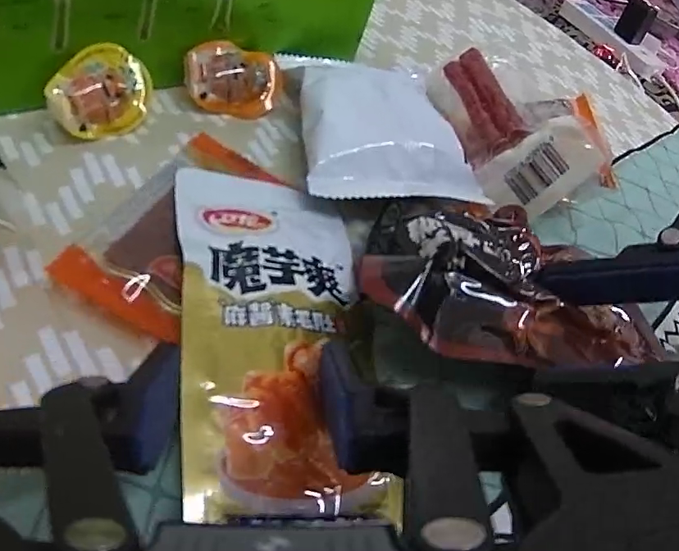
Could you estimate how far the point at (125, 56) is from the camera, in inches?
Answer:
8.9
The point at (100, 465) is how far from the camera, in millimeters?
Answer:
75
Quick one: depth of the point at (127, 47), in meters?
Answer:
0.229
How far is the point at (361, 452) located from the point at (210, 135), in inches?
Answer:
7.0
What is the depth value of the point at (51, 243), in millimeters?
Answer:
182
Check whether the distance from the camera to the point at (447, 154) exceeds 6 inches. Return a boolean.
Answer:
True
